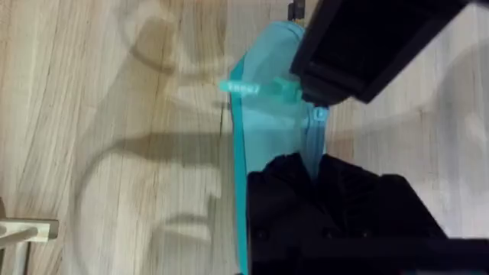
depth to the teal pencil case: 19.7 cm
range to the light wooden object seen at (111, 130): 26.9 cm
